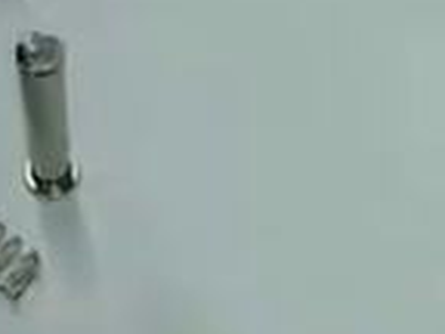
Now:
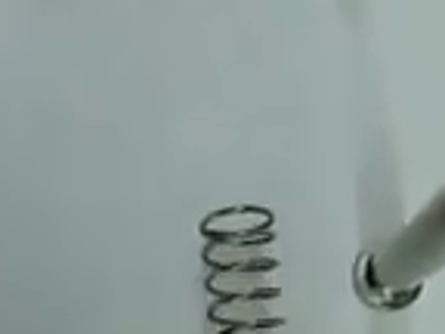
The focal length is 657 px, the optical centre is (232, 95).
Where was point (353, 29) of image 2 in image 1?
[15, 13]
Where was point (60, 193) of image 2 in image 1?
out of view
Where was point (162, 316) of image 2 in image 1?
out of view
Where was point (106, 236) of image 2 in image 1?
out of view
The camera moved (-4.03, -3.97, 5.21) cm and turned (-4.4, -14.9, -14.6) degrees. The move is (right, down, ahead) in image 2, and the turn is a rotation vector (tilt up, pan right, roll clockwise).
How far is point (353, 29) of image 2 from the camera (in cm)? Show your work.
Same point in image 1: (15, 13)
Lens distortion: too large to triangulate
Depth ≈ 18.2 cm
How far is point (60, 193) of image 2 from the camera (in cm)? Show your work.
Same point in image 1: out of view, so can't triangulate
Depth ≈ 14.7 cm
